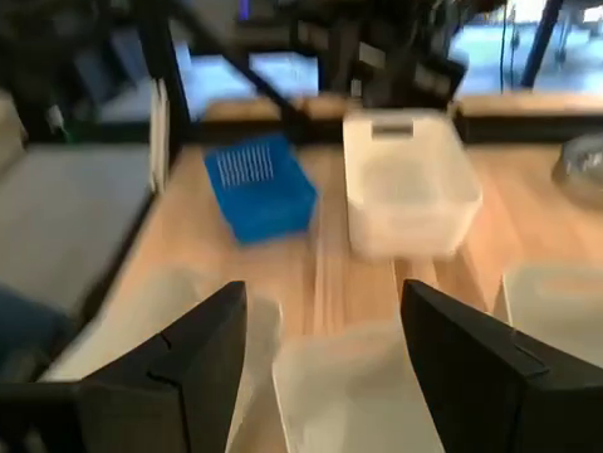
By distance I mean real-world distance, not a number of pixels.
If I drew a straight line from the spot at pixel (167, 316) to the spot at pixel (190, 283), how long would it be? 4.7 cm
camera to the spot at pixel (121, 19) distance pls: 56.3 cm
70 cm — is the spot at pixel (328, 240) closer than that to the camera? yes
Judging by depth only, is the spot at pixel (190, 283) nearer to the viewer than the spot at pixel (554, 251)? yes
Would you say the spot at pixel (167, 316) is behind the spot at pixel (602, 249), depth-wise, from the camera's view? no
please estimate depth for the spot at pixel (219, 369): 7.5 cm
